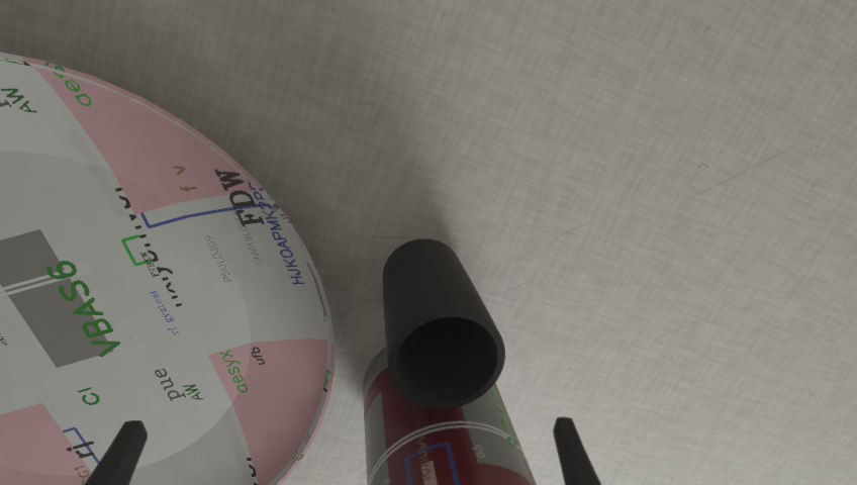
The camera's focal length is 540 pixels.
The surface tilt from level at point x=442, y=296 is 89 degrees.
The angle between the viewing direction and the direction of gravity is 25 degrees.
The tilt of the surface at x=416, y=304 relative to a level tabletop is 89 degrees.
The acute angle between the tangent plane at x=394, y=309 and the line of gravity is 2 degrees.
